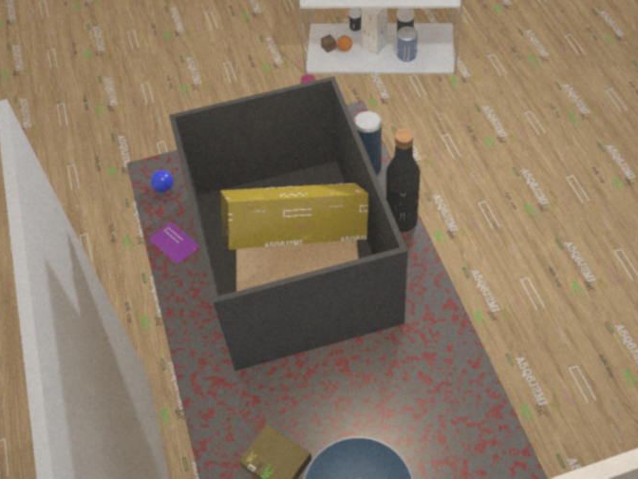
Ranking the box @ (x=293, y=215) and the ball @ (x=161, y=181) by depth, the farther comes out as the ball.
Ranking the bottle @ (x=403, y=182) and the surface at (x=1, y=339) by depth, the farther comes out as the surface at (x=1, y=339).
Ranking the surface at (x=327, y=457) and the can @ (x=370, y=136) by depth, the farther comes out as the can @ (x=370, y=136).
The surface at (x=289, y=174) has a depth from the camera of 1.63 m.
The surface at (x=268, y=427) sits 1.29 m from the camera.
Of the surface at (x=403, y=120) and the surface at (x=369, y=247), the camera is farther from the surface at (x=403, y=120).
From the look of it, the surface at (x=327, y=370) is 1.38 m from the camera.
